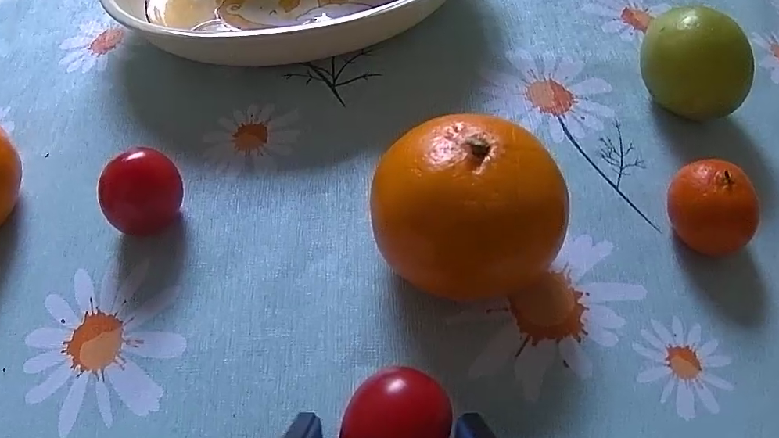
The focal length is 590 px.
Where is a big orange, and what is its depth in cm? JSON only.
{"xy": [469, 199], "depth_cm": 15.3}
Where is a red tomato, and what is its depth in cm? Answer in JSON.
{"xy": [396, 421], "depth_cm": 12.8}
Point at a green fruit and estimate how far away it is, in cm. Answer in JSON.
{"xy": [695, 54], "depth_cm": 20.0}
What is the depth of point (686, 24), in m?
0.201
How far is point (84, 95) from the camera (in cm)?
24.5
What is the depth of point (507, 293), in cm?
17.0
